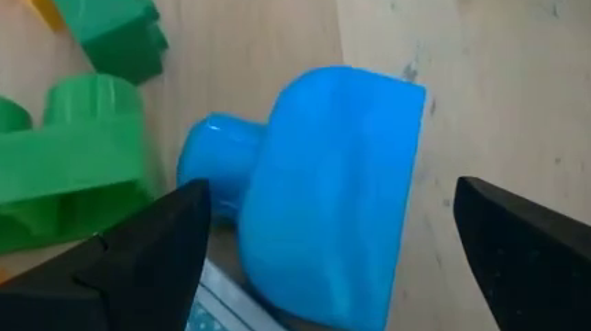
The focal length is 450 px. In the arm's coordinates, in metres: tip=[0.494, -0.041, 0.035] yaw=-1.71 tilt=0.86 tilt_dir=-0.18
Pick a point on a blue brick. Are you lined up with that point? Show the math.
Blue brick: pixel (329, 206)
Spot straight below the gripper: (330, 193)
Gap right in the picture ≈ -0.001 m
Gap up in the picture ≈ -0.004 m
Picture right, in the arm's axes = (cos(yaw), sin(yaw)) = (cos(-1.71), sin(-1.71)) = (-0.139, -0.990)
Picture up, in the arm's axes = (-sin(yaw), cos(yaw)) = (0.990, -0.139)
Move = gap right × picture right + gap up × picture up = -0.001 × (-0.139, -0.990) + (-0.004) × (0.990, -0.139) = (-0.004, 0.002) m
Target = tip + move = (0.494, -0.041) + (-0.004, 0.002) = (0.490, -0.039) m
Distance to move = √((-0.004)² + 0.002²) = 0.004 m
Lined up (within 0.02 m)? 0.004 < 0.02, so yes
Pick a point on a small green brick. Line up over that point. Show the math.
Small green brick: pixel (109, 14)
Spot straight below the gripper: (330, 193)
Gap right in the picture ≈ -0.060 m
Gap up in the picture ≈ 0.047 m
Picture right, in the arm's axes = (cos(yaw), sin(yaw)) = (cos(-1.71), sin(-1.71)) = (-0.139, -0.990)
Picture up, in the arm's axes = (-sin(yaw), cos(yaw)) = (0.990, -0.139)
Move = gap right × picture right + gap up × picture up = -0.060 × (-0.139, -0.990) + 0.047 × (0.990, -0.139) = (0.055, 0.053) m
Target = tip + move = (0.494, -0.041) + (0.055, 0.053) = (0.549, 0.012) m
Distance to move = √(0.055² + 0.053²) = 0.076 m
Already lined up (within 0.02 m)? 0.076 ≥ 0.02, so no
